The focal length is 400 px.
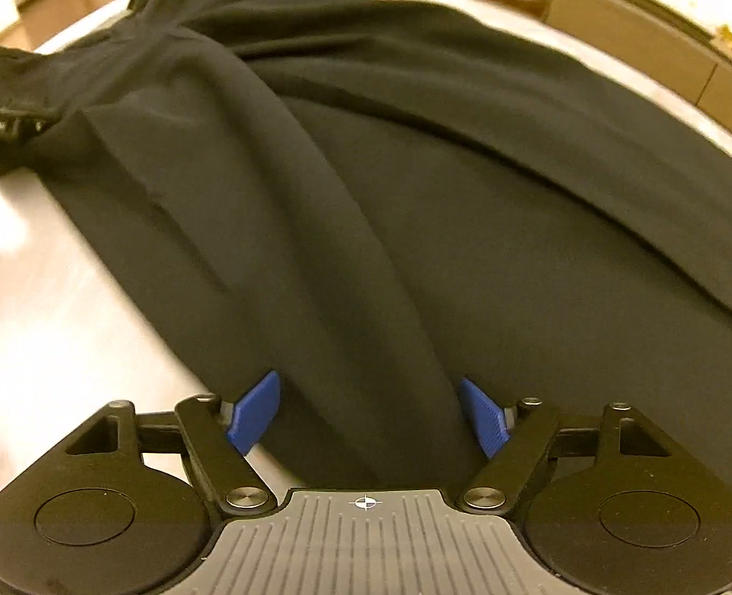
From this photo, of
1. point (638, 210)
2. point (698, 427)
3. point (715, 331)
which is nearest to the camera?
point (698, 427)

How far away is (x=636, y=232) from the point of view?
215 mm

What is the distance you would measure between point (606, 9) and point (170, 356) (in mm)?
1356

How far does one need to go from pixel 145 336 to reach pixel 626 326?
0.256 meters

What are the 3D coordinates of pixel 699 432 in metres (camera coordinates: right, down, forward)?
(0.182, 0.075, 0.155)

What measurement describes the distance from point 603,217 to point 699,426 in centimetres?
14.3

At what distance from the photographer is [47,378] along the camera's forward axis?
176 millimetres

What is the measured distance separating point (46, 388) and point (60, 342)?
0.097ft

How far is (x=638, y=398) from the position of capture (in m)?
0.169

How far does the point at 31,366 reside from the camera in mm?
179

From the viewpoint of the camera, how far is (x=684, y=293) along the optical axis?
7.80 inches

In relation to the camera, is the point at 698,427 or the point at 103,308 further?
the point at 103,308

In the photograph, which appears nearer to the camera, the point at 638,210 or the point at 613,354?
the point at 613,354

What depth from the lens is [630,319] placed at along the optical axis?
19.1cm

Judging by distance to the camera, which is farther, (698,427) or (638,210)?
(638,210)

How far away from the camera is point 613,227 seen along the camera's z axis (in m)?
0.221

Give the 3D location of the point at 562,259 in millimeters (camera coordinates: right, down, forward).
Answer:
(111, -22, 209)

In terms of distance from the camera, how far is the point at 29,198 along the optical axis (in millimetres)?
259

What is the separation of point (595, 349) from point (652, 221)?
0.375ft

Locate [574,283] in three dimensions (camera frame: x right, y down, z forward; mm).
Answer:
(115, -8, 203)

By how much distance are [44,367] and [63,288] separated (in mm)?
55

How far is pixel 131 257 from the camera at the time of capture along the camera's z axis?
18.5 cm

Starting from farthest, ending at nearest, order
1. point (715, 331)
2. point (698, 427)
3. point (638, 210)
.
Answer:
1. point (638, 210)
2. point (715, 331)
3. point (698, 427)
